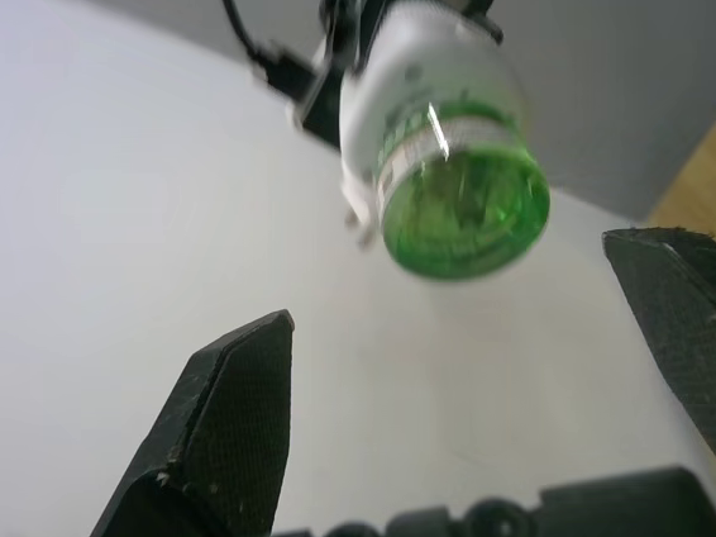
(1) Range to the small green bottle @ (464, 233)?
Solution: About 146mm from the camera.
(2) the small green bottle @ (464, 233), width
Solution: About 46mm, judging by the image.
